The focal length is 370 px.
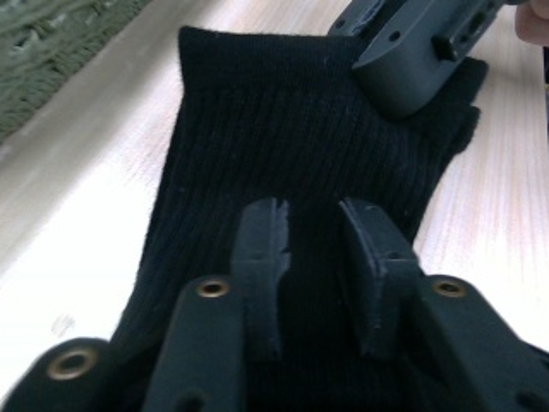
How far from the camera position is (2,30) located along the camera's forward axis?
0.339ft

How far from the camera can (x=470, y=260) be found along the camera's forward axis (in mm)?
138

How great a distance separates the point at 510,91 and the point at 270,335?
199mm

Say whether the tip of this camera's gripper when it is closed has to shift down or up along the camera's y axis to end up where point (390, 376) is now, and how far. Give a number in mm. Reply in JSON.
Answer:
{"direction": "down", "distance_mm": 30}

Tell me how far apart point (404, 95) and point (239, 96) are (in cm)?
4.6

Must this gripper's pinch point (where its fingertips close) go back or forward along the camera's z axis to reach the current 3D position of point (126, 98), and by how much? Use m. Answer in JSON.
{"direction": "forward", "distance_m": 0.027}

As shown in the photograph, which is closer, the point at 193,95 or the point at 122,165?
the point at 193,95

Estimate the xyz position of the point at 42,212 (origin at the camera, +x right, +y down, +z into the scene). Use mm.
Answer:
(-71, 2, 112)

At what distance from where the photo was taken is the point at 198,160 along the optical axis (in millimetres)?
94

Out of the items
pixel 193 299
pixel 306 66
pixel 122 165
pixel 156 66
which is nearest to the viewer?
pixel 193 299

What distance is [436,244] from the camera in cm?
13.8

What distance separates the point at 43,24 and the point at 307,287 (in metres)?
0.115

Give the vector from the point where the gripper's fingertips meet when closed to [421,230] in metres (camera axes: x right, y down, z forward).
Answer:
(0.045, 0.003, 0.027)

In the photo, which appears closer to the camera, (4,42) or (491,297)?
(4,42)

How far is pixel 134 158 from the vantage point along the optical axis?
0.128 metres

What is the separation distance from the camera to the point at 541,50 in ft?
0.741

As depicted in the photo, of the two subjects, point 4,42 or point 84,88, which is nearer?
point 4,42

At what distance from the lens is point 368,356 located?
77mm

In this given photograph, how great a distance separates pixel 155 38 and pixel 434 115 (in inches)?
4.63

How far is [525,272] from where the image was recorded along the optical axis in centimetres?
14.1

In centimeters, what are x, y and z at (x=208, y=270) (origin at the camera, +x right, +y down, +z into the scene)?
(-1.6, 1.5, 8.9)

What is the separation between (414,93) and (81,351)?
9.8 centimetres

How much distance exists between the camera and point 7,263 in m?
0.103

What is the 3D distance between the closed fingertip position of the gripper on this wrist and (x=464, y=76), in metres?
0.066

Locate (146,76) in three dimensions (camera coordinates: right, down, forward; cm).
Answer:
(-5.1, -5.1, 14.6)

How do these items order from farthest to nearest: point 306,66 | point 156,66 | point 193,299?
point 156,66 > point 306,66 > point 193,299

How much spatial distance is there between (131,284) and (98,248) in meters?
0.015
